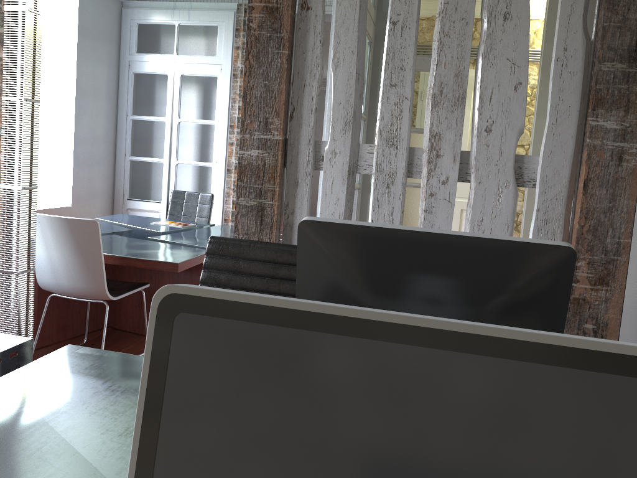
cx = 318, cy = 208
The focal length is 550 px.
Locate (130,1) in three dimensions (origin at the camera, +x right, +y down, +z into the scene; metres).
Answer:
(-1.96, -2.15, 5.74)

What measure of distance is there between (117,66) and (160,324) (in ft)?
19.4

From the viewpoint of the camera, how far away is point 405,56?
2.07m

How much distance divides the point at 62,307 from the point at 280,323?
3.60 meters

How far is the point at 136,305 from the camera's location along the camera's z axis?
3.85 meters

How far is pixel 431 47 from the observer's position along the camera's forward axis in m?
5.41

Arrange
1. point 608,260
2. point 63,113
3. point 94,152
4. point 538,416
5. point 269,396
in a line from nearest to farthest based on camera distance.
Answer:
point 538,416, point 269,396, point 608,260, point 63,113, point 94,152

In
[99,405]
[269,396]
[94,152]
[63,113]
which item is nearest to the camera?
[269,396]

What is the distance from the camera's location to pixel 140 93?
242 inches

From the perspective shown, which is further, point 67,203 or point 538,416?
point 67,203

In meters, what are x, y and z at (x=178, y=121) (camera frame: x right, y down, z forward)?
(-1.45, -0.89, 5.70)

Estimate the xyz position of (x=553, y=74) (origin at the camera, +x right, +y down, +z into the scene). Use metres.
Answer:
(0.84, -0.48, 1.97)

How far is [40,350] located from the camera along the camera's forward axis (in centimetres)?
343

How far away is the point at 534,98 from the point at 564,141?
3.59 metres

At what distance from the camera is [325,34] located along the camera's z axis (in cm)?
754

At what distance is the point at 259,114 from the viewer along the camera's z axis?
85.3 inches

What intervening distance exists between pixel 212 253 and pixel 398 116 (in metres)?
0.86

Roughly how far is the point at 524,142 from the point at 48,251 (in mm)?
4258

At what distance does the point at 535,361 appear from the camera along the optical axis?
0.39 m

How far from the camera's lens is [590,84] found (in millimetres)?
1955

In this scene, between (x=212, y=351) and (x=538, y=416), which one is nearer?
(x=538, y=416)

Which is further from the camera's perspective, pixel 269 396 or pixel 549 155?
pixel 549 155

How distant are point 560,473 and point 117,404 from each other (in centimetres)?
111
